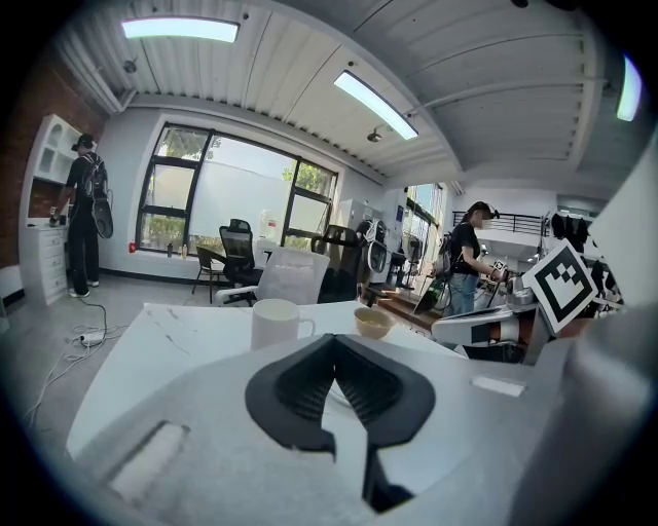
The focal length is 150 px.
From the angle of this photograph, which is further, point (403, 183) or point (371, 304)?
point (403, 183)

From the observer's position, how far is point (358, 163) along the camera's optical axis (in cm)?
307.1

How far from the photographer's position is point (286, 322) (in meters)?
0.230

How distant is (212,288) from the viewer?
2.052 metres

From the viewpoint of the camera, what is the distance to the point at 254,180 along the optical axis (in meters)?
2.422

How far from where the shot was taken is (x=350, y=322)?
44.6 centimetres

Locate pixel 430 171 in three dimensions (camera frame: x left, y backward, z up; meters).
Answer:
(-1.985, -2.581, 1.748)

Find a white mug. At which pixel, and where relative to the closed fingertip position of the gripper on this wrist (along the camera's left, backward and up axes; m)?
[279, 324], offset (0.089, -0.114, -0.050)

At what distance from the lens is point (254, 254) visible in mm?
2090

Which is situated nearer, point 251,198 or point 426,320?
point 426,320

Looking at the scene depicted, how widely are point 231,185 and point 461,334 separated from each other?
307.8cm

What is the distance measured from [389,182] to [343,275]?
3.205 metres

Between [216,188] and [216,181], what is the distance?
0.409 feet

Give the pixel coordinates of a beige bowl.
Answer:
(372, 324)

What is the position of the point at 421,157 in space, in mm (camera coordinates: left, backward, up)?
(-1683, -2391, 1888)

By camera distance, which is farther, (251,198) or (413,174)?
(413,174)

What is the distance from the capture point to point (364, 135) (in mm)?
2205

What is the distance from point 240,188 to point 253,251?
120.4 centimetres

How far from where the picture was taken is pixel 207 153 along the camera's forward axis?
188.3 cm
